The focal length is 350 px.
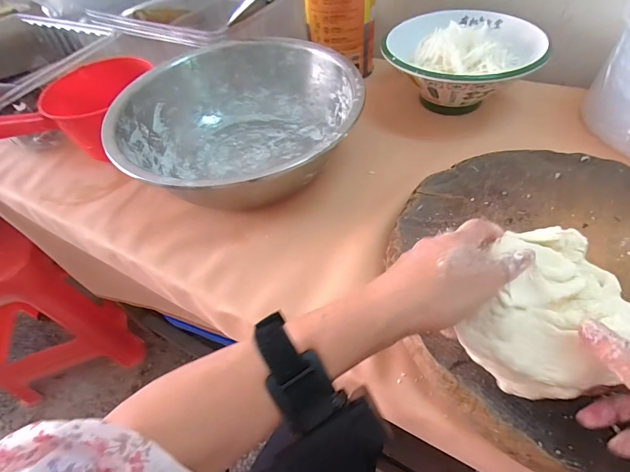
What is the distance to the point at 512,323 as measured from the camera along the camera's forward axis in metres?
0.25

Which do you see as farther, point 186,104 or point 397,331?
point 186,104

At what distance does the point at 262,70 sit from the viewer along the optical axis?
59.6 centimetres

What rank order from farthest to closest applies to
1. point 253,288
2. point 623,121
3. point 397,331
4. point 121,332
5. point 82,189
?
1. point 121,332
2. point 82,189
3. point 623,121
4. point 253,288
5. point 397,331

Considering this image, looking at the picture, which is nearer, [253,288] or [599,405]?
[599,405]

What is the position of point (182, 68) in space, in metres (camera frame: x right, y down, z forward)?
(-0.212, -0.266, 0.558)

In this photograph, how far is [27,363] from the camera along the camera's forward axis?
41.40 inches

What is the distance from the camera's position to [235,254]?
0.43 meters

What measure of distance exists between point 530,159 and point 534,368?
11.45 inches

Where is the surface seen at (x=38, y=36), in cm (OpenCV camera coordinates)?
(-61.5, -44.4, 78.1)

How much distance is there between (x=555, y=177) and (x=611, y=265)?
0.410 feet

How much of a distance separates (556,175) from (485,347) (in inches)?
10.62

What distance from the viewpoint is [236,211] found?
452mm

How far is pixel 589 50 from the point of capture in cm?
59.8

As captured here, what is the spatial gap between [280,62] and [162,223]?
1.059 ft

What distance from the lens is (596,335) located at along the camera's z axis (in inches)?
8.71

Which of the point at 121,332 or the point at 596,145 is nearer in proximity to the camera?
the point at 596,145

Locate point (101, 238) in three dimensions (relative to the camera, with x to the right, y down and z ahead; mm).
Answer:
(-296, 4, 486)

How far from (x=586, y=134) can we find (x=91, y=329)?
1.29 metres

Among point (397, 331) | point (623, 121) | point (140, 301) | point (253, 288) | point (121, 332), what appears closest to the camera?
point (397, 331)

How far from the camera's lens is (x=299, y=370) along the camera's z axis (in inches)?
8.32

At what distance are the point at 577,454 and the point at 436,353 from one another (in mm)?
111

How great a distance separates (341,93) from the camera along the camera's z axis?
0.53m
